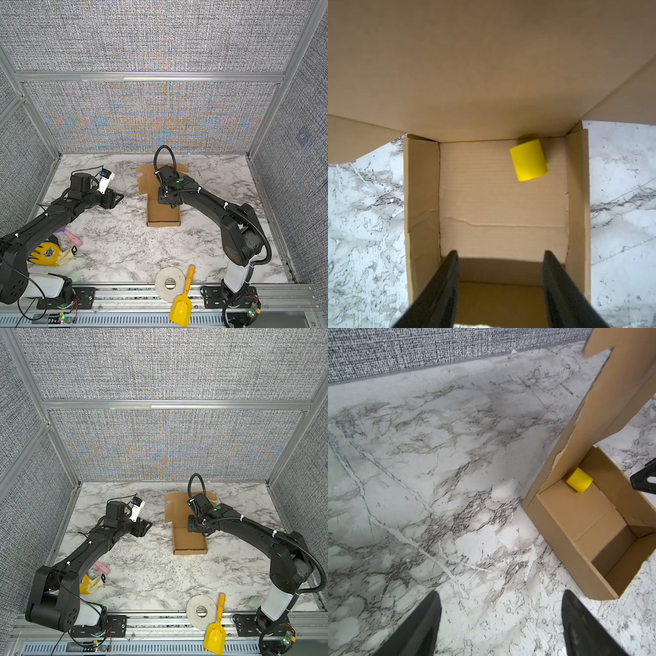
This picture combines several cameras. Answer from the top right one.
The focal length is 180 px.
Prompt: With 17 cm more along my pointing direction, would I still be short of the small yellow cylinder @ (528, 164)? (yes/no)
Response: No

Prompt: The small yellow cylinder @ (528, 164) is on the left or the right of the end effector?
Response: Right, no doubt.

